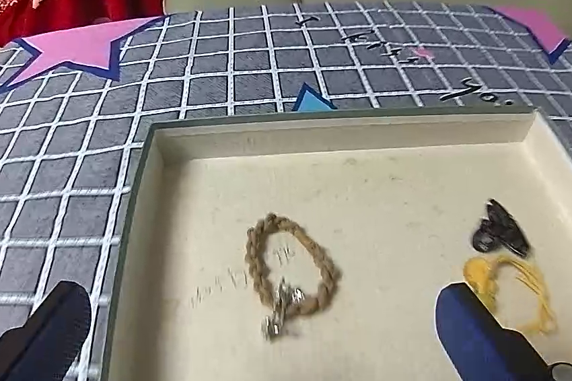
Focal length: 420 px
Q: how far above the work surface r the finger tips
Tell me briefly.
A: The tips are 0.085 meters up.
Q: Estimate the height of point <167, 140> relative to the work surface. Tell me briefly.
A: Its height is 0.022 meters.
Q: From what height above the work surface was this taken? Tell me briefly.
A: The camera is at 0.202 meters.
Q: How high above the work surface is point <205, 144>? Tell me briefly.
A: Its height is 0.015 meters.
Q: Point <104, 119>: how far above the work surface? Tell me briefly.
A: Its height is 0.000 meters.
